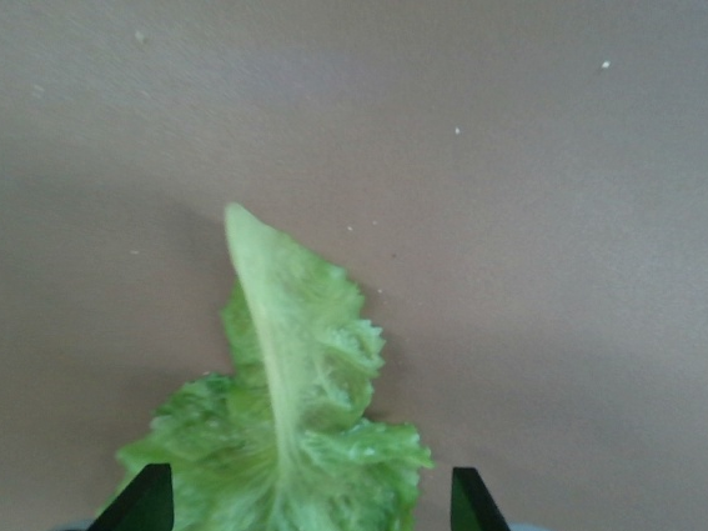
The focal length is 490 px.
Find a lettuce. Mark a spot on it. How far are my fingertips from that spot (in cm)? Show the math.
Where the fingertips would meet: at (316, 478), depth: about 16.4 cm
Lettuce: at (296, 487), depth: about 17.0 cm
Ahead = object depth - fingertip depth = 17.0 - 16.4 = 0.6 cm
Right of the fingertips: about -0.7 cm
Down from the fingertips: about 0.6 cm
Distance = sqrt(ahead^2 + right^2 + down^2) = sqrt(0.6^2 + (-0.7)^2 + 0.6^2) = 1.1 cm
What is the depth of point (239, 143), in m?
0.17
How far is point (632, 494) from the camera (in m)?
0.19
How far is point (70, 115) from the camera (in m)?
0.17
